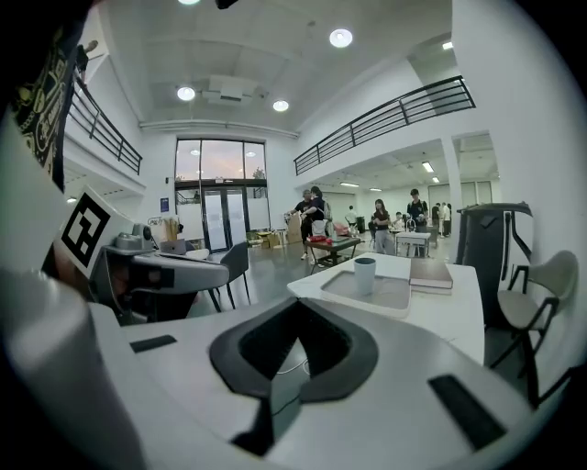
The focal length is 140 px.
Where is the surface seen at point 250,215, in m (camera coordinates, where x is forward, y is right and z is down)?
(5.611, -1.950, -0.719)

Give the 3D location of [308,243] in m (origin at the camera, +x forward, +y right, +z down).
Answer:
(2.081, 0.169, 0.170)

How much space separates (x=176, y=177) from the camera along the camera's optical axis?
4.04 meters

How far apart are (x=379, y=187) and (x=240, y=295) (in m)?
6.79

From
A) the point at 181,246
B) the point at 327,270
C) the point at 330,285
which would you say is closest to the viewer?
the point at 330,285

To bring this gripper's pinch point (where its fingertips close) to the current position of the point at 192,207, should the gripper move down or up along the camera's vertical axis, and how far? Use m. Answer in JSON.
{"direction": "up", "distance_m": 0.970}

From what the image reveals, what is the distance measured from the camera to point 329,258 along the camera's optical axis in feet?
7.21

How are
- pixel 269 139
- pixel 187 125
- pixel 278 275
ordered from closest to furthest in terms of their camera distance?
pixel 278 275 → pixel 187 125 → pixel 269 139

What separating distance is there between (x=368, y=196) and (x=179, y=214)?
8.21 meters

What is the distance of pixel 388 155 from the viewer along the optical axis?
9.159 feet

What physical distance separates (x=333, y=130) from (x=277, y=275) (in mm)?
4787

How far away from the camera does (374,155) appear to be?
9.548ft

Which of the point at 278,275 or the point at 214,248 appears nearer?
the point at 278,275

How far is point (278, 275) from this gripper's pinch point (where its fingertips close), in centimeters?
291.9

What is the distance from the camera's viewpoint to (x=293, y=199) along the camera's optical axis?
6.38 metres

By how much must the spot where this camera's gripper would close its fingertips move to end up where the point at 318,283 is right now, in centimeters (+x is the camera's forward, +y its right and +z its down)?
(50.7, 10.5, 18.1)

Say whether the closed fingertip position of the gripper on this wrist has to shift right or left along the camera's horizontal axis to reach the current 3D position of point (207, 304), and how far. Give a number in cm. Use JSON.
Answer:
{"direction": "left", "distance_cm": 149.9}

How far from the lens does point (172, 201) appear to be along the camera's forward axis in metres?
3.96

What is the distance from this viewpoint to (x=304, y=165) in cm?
562.0

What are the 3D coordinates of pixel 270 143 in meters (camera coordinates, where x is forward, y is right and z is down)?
(5.529, -1.223, -3.968)

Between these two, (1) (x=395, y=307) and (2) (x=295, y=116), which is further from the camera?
(2) (x=295, y=116)

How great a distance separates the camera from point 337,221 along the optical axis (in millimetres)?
6717

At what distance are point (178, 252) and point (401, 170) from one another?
20.034 ft

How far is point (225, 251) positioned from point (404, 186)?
27.571 ft

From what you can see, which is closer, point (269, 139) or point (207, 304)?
point (207, 304)

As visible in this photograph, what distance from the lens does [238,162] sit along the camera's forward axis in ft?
17.02

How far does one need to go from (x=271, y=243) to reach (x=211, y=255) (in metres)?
2.35
